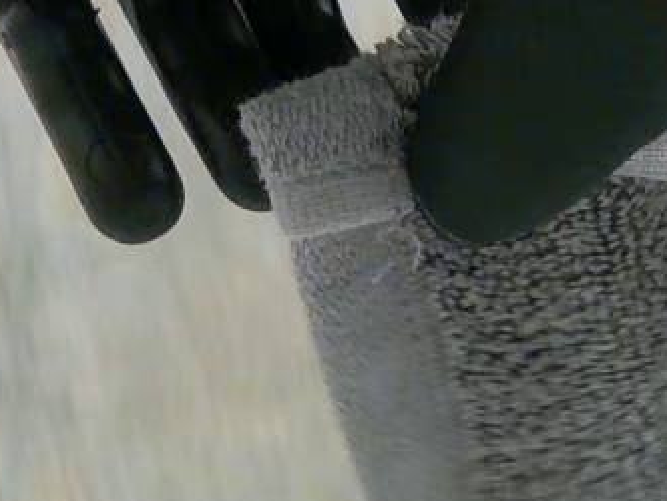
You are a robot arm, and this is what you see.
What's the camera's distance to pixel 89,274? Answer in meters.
0.543
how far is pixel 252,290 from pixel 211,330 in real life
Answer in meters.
0.038
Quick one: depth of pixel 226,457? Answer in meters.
0.538
